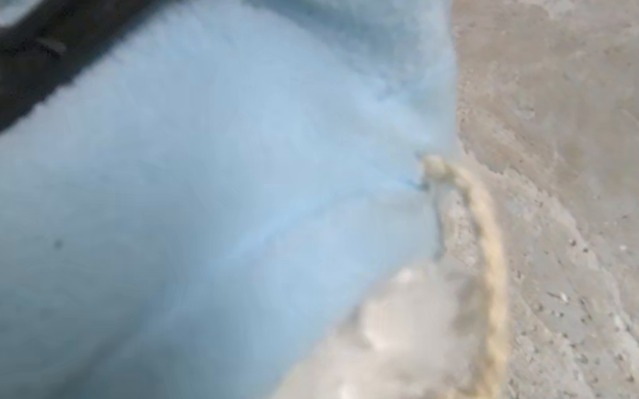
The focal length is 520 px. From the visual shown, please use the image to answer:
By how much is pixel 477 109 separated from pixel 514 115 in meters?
0.01

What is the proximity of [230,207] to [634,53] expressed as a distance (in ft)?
0.70

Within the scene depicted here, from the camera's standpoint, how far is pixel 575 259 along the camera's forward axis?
8.17 inches

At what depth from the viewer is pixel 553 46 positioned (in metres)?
0.24

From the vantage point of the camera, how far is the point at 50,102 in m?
0.07

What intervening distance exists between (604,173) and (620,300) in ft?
0.14

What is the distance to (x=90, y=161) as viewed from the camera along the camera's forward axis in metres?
0.06

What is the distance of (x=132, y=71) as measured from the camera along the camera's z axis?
0.222 feet

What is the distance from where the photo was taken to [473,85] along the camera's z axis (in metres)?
0.23

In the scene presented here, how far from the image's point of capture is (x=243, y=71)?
0.07 metres

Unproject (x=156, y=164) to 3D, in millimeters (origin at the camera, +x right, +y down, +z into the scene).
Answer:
(-21, -4, 65)

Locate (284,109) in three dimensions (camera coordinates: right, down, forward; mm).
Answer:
(-5, -12, 73)

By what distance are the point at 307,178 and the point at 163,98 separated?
22 millimetres

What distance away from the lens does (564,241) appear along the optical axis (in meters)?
0.21
